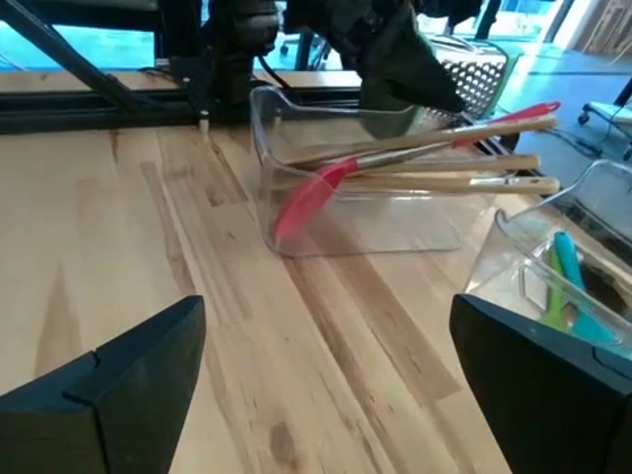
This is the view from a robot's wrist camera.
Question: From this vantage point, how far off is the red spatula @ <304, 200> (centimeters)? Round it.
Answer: ~40 cm

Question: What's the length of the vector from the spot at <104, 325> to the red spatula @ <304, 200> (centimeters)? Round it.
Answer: ~20 cm

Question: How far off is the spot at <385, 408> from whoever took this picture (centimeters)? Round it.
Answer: ~33 cm

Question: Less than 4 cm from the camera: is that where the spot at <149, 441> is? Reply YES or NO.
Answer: NO

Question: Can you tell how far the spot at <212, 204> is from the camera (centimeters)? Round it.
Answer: ~46 cm

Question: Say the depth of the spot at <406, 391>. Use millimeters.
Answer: ~341 mm

